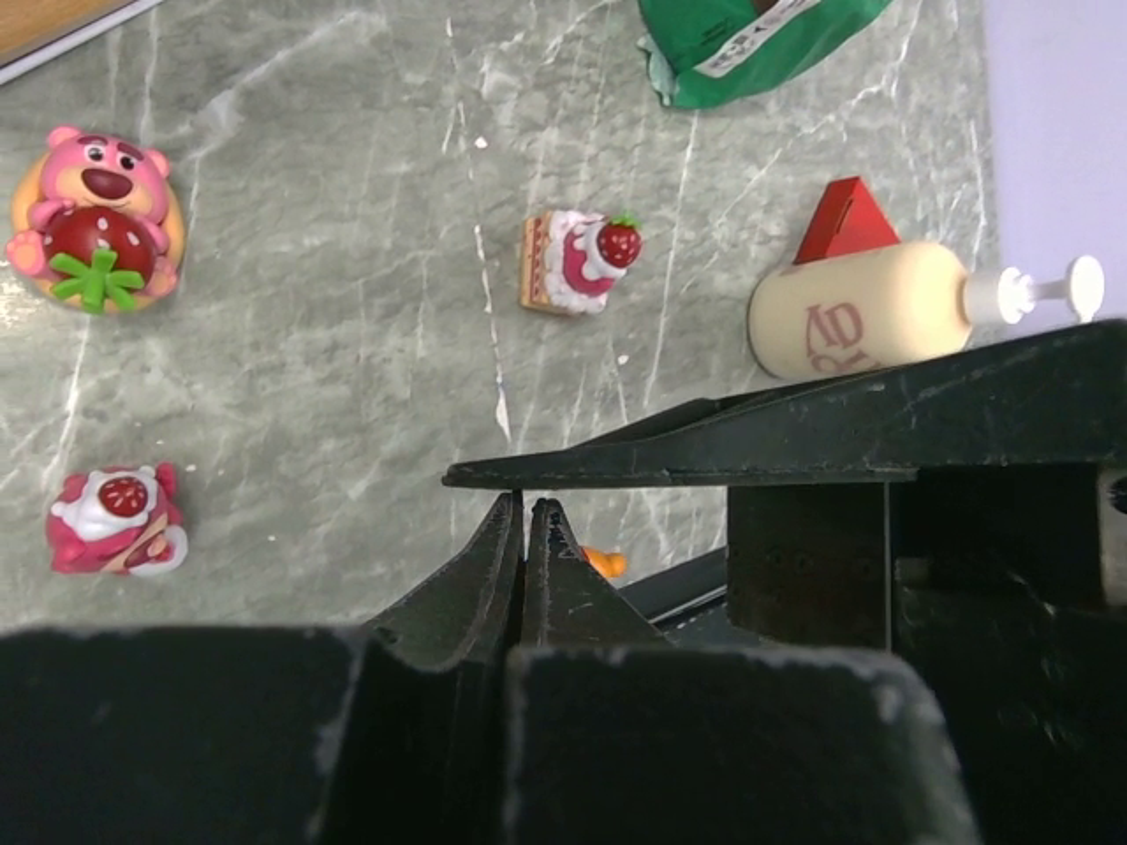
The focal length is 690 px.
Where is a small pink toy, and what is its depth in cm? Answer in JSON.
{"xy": [115, 520], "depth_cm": 21.3}
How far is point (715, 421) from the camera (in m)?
0.128
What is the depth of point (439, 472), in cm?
34.3
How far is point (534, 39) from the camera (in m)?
0.370
